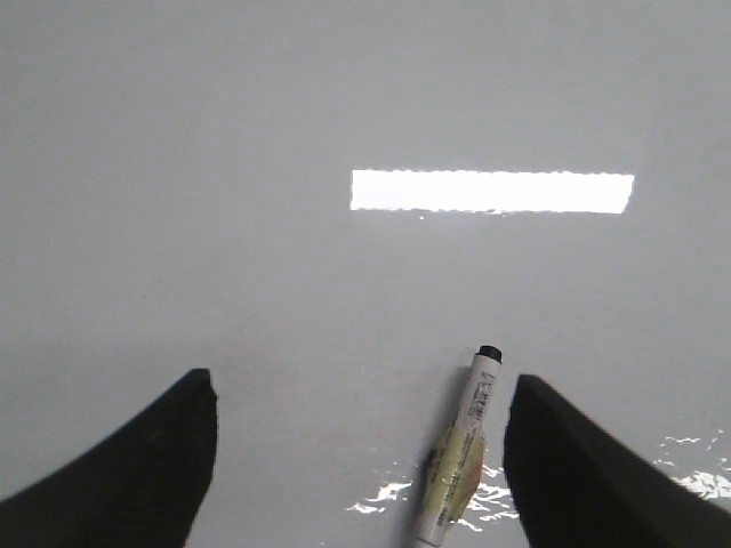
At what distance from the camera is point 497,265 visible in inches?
14.14

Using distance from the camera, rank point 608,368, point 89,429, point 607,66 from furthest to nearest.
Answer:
point 607,66
point 608,368
point 89,429

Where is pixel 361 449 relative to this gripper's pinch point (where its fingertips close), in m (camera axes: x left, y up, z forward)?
(0.002, -0.079, 0.202)

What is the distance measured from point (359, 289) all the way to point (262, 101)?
141mm

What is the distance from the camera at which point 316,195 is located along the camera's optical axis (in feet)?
1.174

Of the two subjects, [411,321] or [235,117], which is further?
[235,117]

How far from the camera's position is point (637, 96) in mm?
407

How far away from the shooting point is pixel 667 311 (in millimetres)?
365

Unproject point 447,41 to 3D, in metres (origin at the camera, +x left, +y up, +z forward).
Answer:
(-0.057, 0.148, 0.401)

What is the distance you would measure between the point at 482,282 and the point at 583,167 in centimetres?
11.2

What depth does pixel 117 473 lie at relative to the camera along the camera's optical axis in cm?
7.5

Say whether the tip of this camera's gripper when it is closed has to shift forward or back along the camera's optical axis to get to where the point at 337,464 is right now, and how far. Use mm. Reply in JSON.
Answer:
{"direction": "forward", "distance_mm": 198}

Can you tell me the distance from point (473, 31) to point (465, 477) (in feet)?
0.977

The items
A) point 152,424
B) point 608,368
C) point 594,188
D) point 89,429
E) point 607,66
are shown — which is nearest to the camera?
point 152,424

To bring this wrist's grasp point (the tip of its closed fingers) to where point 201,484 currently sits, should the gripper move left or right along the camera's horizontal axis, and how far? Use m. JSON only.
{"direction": "left", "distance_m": 0.029}

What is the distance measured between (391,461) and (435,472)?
0.028 meters

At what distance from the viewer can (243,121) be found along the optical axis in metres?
0.366

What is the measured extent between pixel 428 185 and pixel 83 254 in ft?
0.701

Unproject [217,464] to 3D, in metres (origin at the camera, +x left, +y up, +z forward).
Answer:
(0.080, -0.115, 0.307)

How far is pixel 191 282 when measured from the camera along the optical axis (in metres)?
0.333

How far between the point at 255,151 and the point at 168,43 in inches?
3.73

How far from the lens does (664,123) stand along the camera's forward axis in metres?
0.404

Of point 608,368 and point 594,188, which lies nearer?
point 608,368

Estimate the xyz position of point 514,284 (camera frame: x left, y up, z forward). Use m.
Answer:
(-0.094, -0.021, 0.357)

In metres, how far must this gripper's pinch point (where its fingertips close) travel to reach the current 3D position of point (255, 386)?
0.218

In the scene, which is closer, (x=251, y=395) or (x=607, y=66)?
(x=251, y=395)

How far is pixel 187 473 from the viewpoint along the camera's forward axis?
0.312 ft
